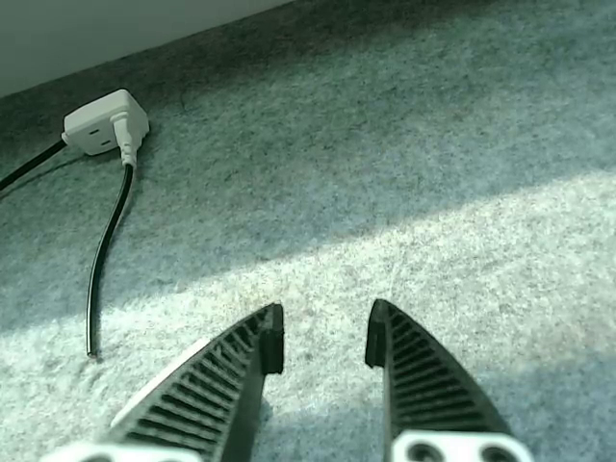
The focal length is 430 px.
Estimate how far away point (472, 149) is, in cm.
22.2
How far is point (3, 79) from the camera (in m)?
0.395
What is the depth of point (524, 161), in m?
0.210
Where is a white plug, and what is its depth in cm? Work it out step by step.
Position in the image: (110, 122)
Opposite edges: (71, 112), (146, 133)
Span in pixels = sqrt((146 - 71)**2 + (133 - 112)**2) = 78 px
Actual span ~ 5.4 cm
Depth = focal length * actual span / span in pixels = 430 * 5.4 / 78 = 29.8 cm
